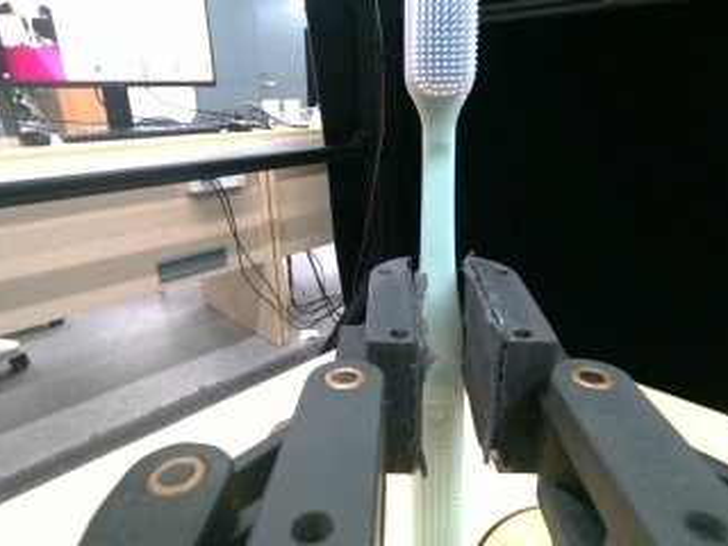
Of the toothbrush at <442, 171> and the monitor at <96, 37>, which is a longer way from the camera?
The monitor.
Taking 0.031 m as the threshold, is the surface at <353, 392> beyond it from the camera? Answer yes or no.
Yes.
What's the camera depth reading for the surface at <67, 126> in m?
1.60 m.
